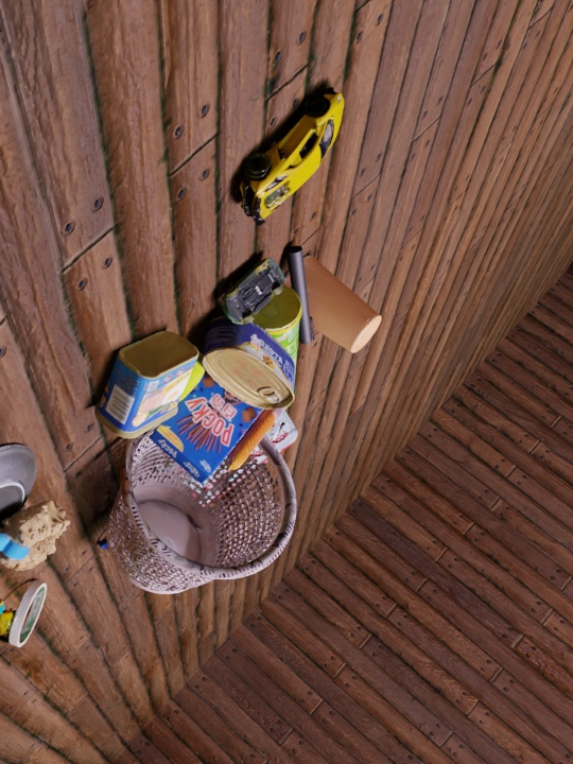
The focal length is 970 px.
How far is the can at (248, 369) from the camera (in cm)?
115.0
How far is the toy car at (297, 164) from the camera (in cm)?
95.7
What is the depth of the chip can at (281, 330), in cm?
124.3
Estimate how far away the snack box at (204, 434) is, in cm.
118.2
